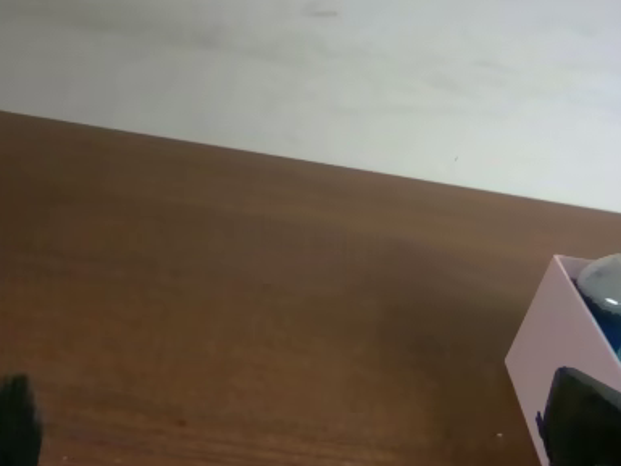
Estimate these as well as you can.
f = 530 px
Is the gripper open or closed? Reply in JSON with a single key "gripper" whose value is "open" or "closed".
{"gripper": "open"}
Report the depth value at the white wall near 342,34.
55.4cm
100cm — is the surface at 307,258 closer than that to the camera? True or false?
true
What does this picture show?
A brown wooden surface against a pale wall, with a pink box holding a rounded, shiny item at the right and dark gripper fingers at the lower edges.
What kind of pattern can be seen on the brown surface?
Faint wood grain
